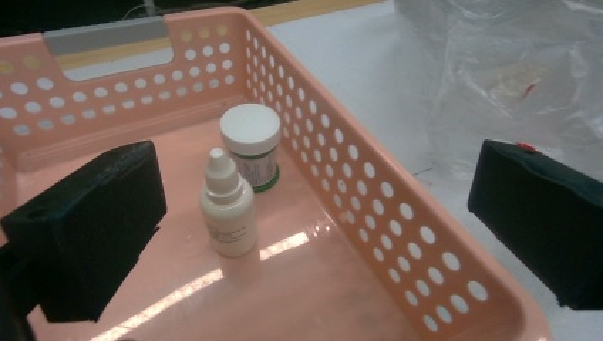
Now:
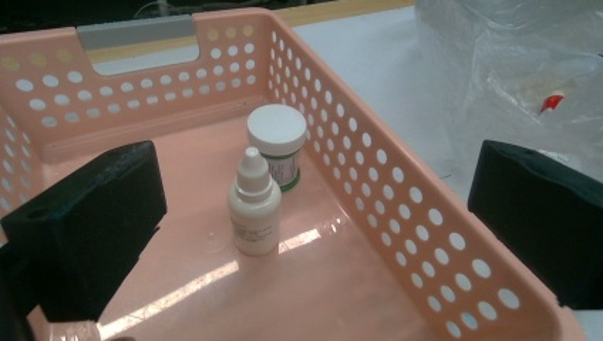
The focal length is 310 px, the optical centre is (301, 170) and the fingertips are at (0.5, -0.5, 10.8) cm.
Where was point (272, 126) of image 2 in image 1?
[244, 126]
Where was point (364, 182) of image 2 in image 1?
[340, 179]
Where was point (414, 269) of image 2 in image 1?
[391, 264]
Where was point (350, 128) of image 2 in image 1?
[323, 124]
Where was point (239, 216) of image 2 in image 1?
[211, 218]
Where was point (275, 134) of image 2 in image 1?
[248, 133]
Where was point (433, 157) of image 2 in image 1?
[413, 150]
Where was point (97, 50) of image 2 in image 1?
[67, 55]
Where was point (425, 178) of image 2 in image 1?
[395, 172]
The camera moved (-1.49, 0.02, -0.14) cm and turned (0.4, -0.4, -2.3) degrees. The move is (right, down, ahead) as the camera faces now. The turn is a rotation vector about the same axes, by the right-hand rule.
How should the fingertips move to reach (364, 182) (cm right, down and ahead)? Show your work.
In image 1: (340, 179)
Lens distortion: small
Without the rotation = (340, 179) rotated by (-0.4, 0.4, 2.3) degrees = (342, 183)
Parallax in x = 342 - 364 = -22 px
Pixels from centre = 342 - 301 = 41 px
Depth = (focal length × move right - pixels from centre × move ahead) / parallax = (310 × (-1.49) - 41 × (-0.14)) / (-22) = (-461.9 - (-5.74)) / (-22) = -456.16 / (-22) = 20.7 cm
Right of the camera = (x - centre x) × depth / focal length = (364 - 301) × 20.7 / 310 = 4.2 cm
Down from the camera = (y - centre y) × depth / focal length = (182 - 170) × 20.7 / 310 = 0.8 cm
From the fingertips = (right, down, depth) - fingertips = (4.2, 0.8, 20.7) - (0.5, -0.5, 10.8) = (3.7, 1.3, 9.9) cm
If I closed now, would that point be between the fingertips? no
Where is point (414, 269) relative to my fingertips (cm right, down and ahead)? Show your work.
In image 1: (391, 264)
Lens distortion: small
Without the rotation = (391, 264) rotated by (-0.4, 0.4, 2.3) degrees = (390, 270)
Parallax in x = 390 - 414 = -24 px
Pixels from centre = 390 - 301 = 89 px
Depth = (focal length × move right - pixels from centre × move ahead) / parallax = (310 × (-1.49) - 89 × (-0.14)) / (-24) = (-461.9 - (-12.46)) / (-24) = -449.44 / (-24) = 18.7 cm
Right of the camera = (x - centre x) × depth / focal length = (414 - 301) × 18.7 / 310 = 6.8 cm
Down from the camera = (y - centre y) × depth / focal length = (269 - 170) × 18.7 / 310 = 6.0 cm
From the fingertips = (right, down, depth) - fingertips = (6.8, 6.0, 18.7) - (0.5, -0.5, 10.8) = (6.3, 6.5, 7.9) cm
If I closed now, would that point be between the fingertips? no
